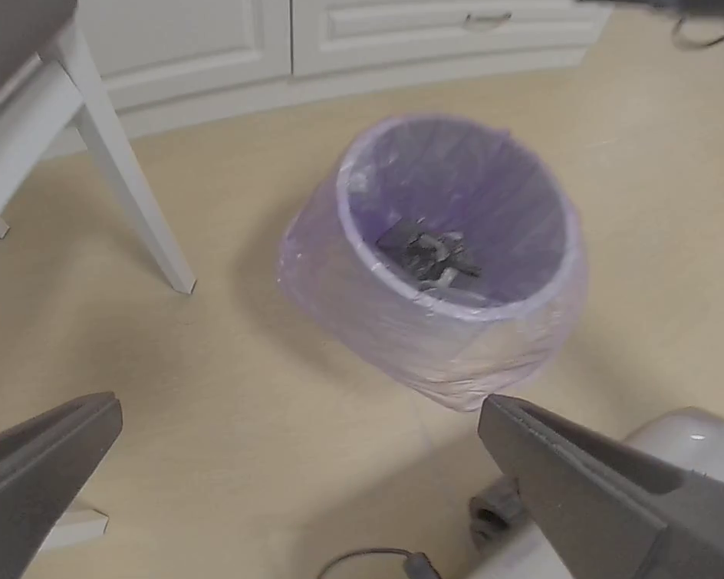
The picture puts the spot at pixel 98,547 at a depth of 38.1 cm.
The distance from the camera to the spot at pixel 11,44 is 12.2 cm.
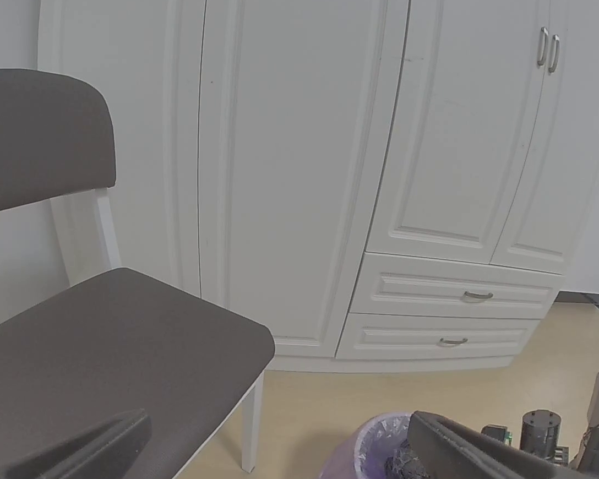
The picture puts the spot at pixel 186,401 at a depth of 25.9 cm.
The distance from the camera to the spot at pixel 520,273 is 76.9 cm.
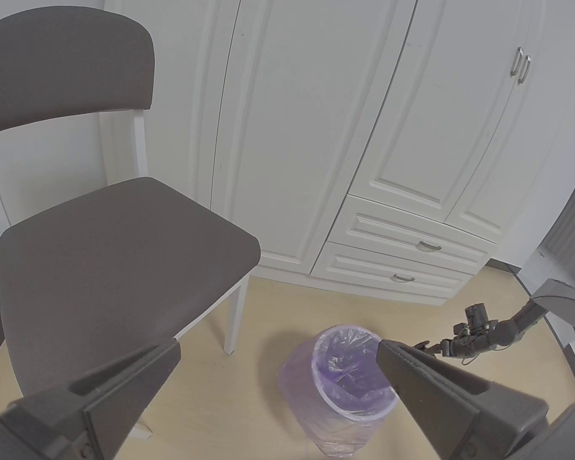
The picture puts the spot at pixel 278,268 at a depth of 83.6 cm.
The distance from the camera to the spot at pixel 290,284 is 89.6 cm.
